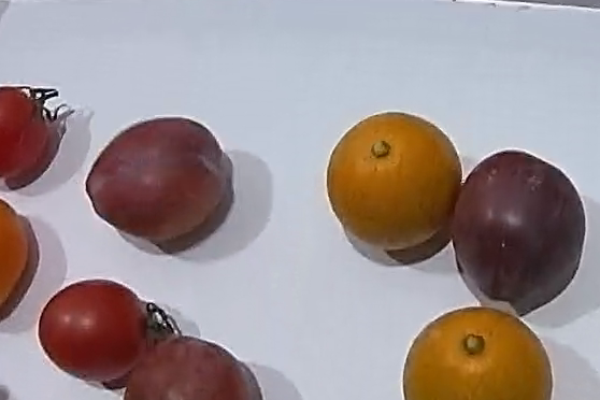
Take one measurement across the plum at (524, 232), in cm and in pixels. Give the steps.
Actual size ≈ 3.7 cm
Endpoints: (455, 206), (580, 254)
Size in the image = √((580 - 455)² + (254 - 206)²) = 134 px
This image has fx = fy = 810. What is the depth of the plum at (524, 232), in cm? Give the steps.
Distance = focal length × actual size / size in the image = 810 × 3.7 / 134 = 22.4 cm
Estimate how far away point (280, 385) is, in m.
0.24
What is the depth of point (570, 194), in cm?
21.9
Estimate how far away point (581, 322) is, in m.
0.23
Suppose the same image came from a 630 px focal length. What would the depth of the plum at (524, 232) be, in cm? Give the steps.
Distance = focal length × actual size / size in the image = 630 × 3.7 / 134 = 17.4 cm
